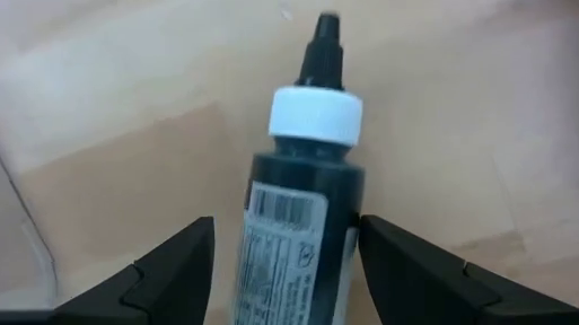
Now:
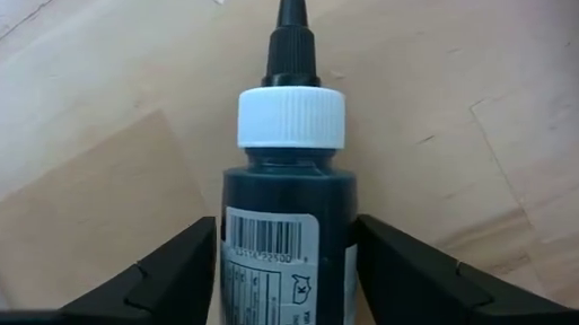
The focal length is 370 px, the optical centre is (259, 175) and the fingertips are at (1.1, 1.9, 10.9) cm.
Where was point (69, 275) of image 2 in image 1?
[112, 238]
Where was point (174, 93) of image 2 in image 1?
[230, 87]
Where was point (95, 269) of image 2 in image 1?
[142, 233]
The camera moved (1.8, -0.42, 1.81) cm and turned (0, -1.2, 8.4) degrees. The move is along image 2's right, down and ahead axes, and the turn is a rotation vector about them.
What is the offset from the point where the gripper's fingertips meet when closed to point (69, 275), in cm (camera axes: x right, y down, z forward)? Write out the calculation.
In image 1: (112, 238)
Lens distortion: small
With the camera's turn undone = (112, 238) rotated by (0, 1.2, -8.4) degrees = (132, 258)
Shift in x = 132 - 69 = 63 px
Pixels from centre = 132 - 259 = -127 px
Depth = (focal length * move right - pixels from centre * move ahead) / shift = (370 * 1.8 - (-127) * 1.81) / 63 = (666 - (-229.87)) / 63 = 895.87 / 63 = 14.2 cm
Right of the camera = (x - centre x) * depth / focal length = (69 - 259) * 14.2 / 370 = -7.3 cm
Down from the camera = (y - centre y) * depth / focal length = (275 - 175) * 14.2 / 370 = 3.8 cm
Offset = (right, down, depth) - fingertips = (-7.3, 3.8, 14.2) - (1.1, 1.9, 10.9) = (-8.4, 1.9, 3.3) cm
If I closed now, would that point be between the fingertips? no
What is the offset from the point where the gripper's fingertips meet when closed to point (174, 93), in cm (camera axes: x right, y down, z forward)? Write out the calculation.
In image 1: (230, 87)
Lens distortion: small
With the camera's turn undone = (230, 87) rotated by (0, 1.2, -8.4) degrees = (225, 92)
Shift in x = 225 - 174 = 51 px
Pixels from centre = 225 - 259 = -34 px
Depth = (focal length * move right - pixels from centre * move ahead) / shift = (370 * 1.8 - (-34) * 1.81) / 51 = (666 - (-61.54)) / 51 = 727.54 / 51 = 14.3 cm
Right of the camera = (x - centre x) * depth / focal length = (174 - 259) * 14.3 / 370 = -3.3 cm
Down from the camera = (y - centre y) * depth / focal length = (93 - 175) * 14.3 / 370 = -3.2 cm
Offset = (right, down, depth) - fingertips = (-3.3, -3.2, 14.3) - (1.1, 1.9, 10.9) = (-4.4, -5.1, 3.4) cm
If I closed now, would that point be between the fingertips? no
